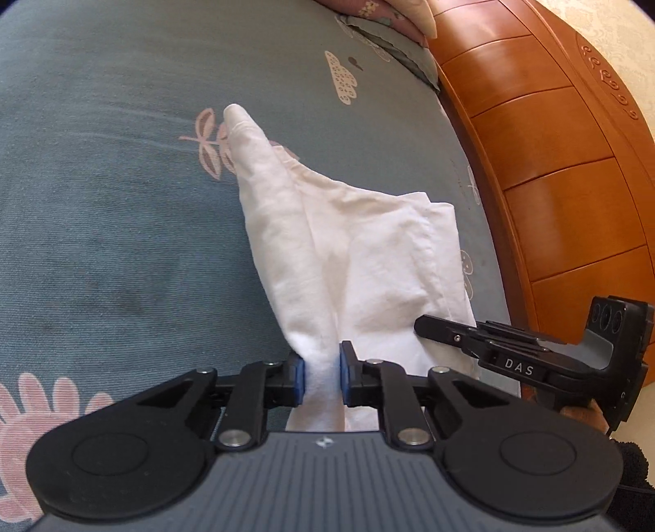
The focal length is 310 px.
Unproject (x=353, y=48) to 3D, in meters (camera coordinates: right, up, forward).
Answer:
(0.064, 0.489, 0.522)

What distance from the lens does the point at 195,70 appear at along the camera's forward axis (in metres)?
0.243

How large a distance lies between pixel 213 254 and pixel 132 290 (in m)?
0.066

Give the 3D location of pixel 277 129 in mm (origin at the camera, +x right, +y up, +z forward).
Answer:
(-50, 157, 298)

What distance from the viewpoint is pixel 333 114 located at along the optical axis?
1.251 feet

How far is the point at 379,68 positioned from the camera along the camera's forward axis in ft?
1.880

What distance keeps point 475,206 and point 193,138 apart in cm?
69.9

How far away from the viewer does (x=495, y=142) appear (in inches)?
28.72

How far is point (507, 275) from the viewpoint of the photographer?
708 mm

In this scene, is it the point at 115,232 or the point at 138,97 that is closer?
the point at 115,232

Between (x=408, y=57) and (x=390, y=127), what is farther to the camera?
(x=408, y=57)

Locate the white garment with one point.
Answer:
[352, 254]

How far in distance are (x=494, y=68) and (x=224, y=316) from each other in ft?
3.487

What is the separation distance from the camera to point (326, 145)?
0.348m

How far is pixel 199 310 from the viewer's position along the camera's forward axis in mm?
197

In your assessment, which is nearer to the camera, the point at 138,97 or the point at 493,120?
the point at 138,97

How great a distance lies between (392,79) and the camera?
0.607 m

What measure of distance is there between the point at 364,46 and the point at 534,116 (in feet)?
1.734
